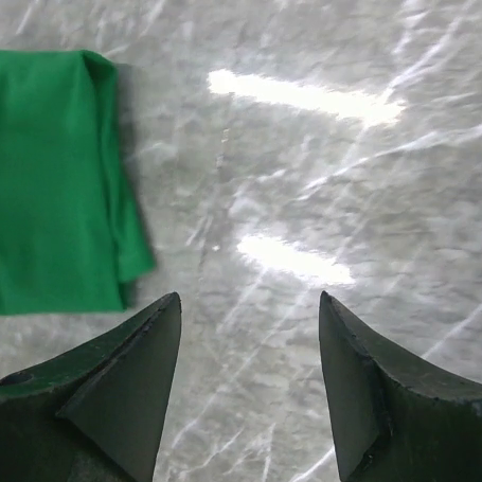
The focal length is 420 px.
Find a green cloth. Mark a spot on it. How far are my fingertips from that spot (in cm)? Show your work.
Where the fingertips would meet: pixel (247, 303), depth ≈ 14.9 cm
Green cloth: pixel (29, 227), depth ≈ 29.4 cm
Ahead = object depth - fingertip depth = 29.4 - 14.9 = 14.5 cm
Right of the fingertips ≈ -16.1 cm
Down from the fingertips ≈ -3.6 cm
Straight-line distance = √(ahead² + right² + down²) = √(14.5² + (-16.1)² + (-3.6)²) = 22.0 cm
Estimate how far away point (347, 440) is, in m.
0.10
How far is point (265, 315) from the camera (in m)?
0.27
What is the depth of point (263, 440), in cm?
28.9
